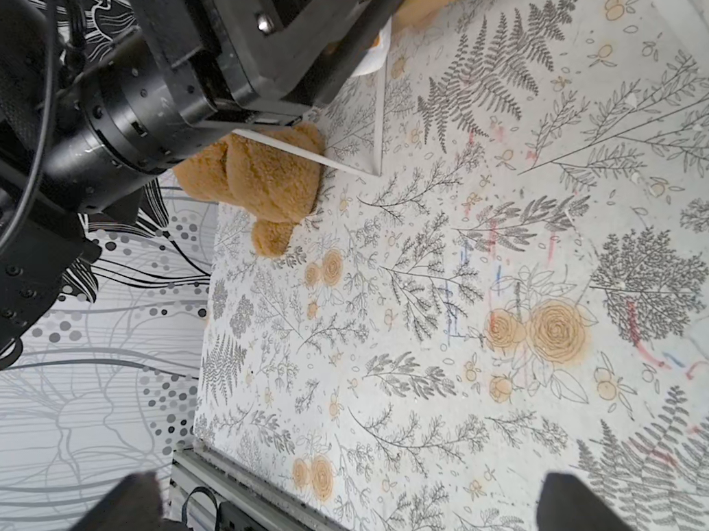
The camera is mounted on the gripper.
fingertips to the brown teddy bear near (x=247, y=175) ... 44.0 cm
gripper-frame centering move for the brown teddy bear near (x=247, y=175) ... 11.5 cm to the left, 8.1 cm down
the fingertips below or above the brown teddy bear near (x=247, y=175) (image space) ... below
